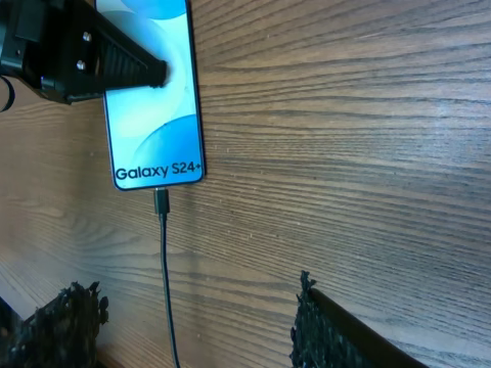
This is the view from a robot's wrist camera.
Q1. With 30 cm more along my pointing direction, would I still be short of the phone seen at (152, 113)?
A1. Nope

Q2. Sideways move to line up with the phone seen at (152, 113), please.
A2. Left by 4.1 cm

